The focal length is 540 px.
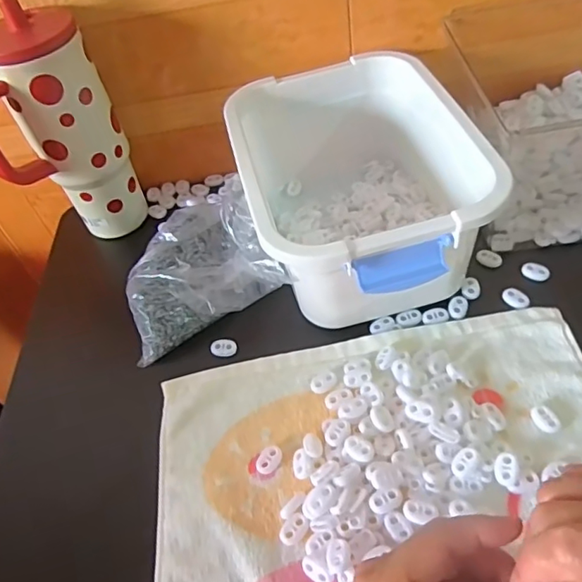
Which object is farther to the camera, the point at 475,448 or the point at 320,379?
the point at 320,379

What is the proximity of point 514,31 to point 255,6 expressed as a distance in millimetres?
257

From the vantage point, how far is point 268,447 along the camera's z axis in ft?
1.320

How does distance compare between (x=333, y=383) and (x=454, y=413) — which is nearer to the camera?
(x=454, y=413)

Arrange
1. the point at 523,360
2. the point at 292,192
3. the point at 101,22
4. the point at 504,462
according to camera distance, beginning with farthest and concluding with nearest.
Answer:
the point at 292,192 > the point at 101,22 > the point at 523,360 > the point at 504,462

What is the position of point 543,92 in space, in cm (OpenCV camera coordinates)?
(26.5, -20.8, 56.1)

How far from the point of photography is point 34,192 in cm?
66.0

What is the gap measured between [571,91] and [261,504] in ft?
1.659

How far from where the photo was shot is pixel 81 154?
506mm

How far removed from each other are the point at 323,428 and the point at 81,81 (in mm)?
362

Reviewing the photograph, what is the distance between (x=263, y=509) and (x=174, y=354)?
172mm

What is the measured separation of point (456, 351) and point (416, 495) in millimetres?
126

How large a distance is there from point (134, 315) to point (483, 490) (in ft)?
1.039

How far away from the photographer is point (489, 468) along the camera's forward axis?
0.367m

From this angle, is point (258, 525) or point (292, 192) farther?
point (292, 192)

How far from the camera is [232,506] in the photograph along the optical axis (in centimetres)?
38.0

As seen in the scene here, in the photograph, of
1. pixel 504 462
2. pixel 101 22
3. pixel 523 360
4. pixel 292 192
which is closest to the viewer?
pixel 504 462

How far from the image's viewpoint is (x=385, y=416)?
15.61 inches

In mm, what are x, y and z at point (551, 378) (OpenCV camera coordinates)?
(199, 67, 409)

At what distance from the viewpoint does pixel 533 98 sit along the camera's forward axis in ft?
1.819

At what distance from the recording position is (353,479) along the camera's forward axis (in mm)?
367

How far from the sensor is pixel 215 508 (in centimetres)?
38.0

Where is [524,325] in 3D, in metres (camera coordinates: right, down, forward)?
(0.193, 0.028, 0.443)
